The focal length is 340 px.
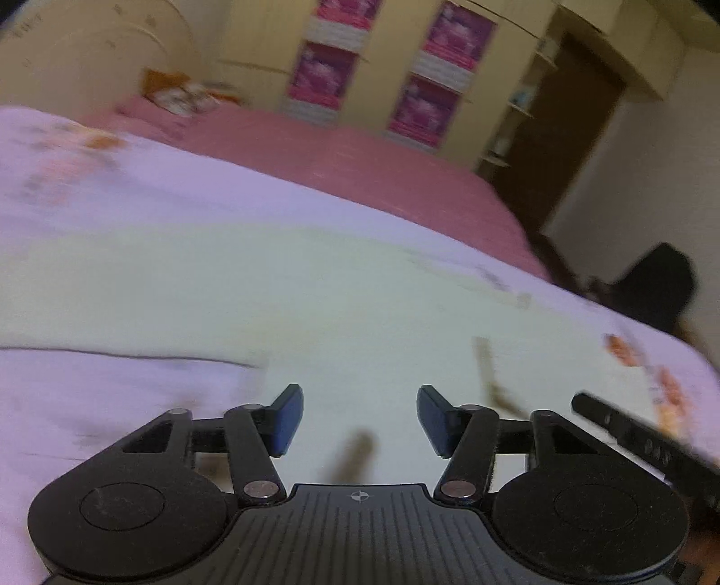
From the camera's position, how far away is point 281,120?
1.577 meters

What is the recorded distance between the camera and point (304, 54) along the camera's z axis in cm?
173.9

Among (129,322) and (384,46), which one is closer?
(129,322)

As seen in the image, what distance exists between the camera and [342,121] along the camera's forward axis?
2103 millimetres

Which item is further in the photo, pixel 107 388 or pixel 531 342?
pixel 531 342

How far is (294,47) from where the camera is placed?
1696 millimetres

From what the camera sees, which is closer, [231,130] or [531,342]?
[531,342]

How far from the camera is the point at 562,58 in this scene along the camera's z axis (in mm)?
1861

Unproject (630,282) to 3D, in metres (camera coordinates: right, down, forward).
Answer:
(1.919, -0.231, 1.817)

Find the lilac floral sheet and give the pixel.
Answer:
[134, 189]

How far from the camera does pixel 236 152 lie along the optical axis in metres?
1.107

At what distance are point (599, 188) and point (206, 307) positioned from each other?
3461 mm

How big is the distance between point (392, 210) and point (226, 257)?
85.8 cm

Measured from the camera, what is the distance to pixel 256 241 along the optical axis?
271mm

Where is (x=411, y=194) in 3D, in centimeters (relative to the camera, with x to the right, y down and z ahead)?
(19.2, -44.7, 119.2)

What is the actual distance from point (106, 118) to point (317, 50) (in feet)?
4.868

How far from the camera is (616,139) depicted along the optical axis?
217.8 cm

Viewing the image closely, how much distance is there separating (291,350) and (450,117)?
2.426 metres
